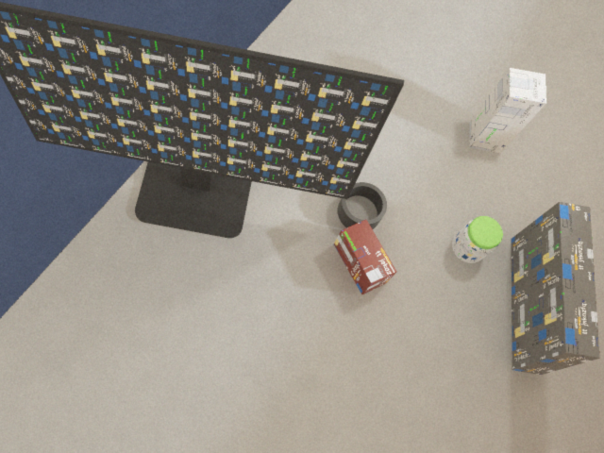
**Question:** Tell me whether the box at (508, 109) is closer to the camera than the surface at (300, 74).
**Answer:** No.

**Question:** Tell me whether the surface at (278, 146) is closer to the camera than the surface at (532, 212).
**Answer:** Yes.

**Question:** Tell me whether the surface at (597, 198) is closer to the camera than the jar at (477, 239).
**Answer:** No.

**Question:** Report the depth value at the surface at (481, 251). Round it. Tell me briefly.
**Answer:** Roughly 1.2 m from the viewpoint.

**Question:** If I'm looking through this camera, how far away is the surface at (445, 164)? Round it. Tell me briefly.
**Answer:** Its depth is about 1.3 m.

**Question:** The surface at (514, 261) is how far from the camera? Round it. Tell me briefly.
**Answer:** Depth: 1.2 m.

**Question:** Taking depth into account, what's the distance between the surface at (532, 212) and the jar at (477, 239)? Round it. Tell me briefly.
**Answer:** About 0.2 m.

